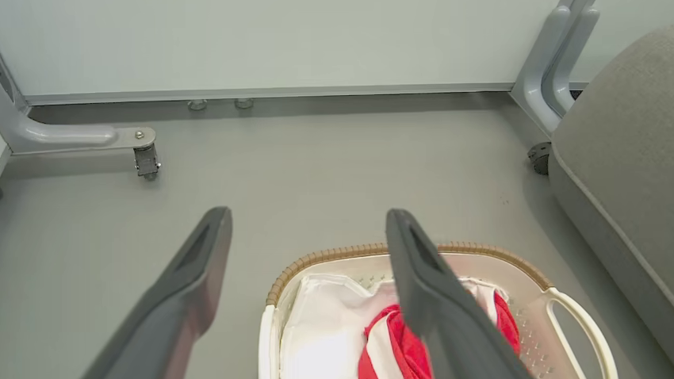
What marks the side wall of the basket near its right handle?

small holes or dots

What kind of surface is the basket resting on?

a plain grey floor

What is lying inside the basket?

red and white cloth

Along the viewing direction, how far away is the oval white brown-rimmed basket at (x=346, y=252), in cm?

It's about 40.3 centimetres away.

